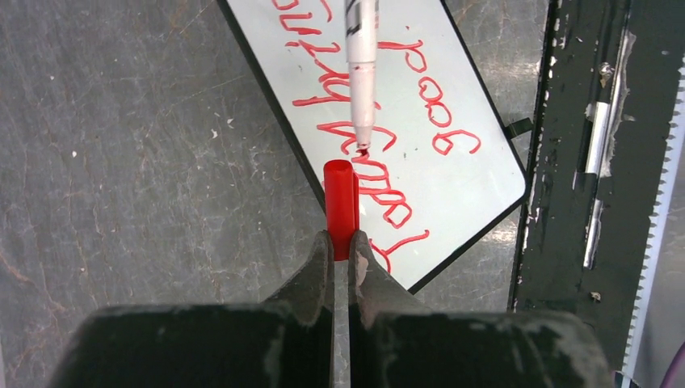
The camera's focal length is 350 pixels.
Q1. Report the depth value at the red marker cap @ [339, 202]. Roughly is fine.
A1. 13 cm

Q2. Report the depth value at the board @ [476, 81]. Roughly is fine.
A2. 33 cm

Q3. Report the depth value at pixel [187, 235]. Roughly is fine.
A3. 44 cm

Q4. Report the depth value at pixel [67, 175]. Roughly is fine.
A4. 46 cm

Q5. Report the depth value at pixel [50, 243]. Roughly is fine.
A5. 48 cm

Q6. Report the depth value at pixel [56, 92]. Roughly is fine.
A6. 44 cm

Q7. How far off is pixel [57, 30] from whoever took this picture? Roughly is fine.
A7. 43 cm

